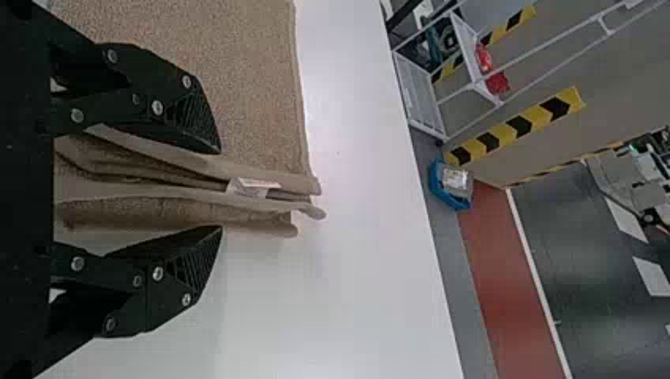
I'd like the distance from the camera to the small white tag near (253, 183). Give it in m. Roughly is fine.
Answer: 0.2 m
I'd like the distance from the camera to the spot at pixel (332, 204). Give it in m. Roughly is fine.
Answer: 0.3 m
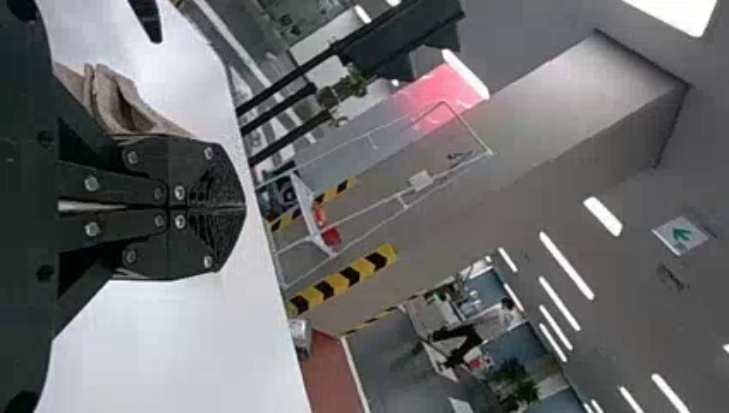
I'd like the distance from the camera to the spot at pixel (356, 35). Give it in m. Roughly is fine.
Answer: 2.2 m
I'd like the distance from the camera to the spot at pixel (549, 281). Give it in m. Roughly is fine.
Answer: 7.6 m
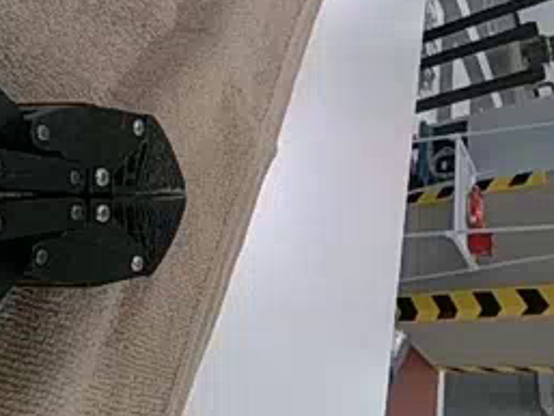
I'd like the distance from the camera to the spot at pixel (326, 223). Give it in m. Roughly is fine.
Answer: 0.3 m
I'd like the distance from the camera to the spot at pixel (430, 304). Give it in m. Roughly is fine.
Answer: 2.1 m
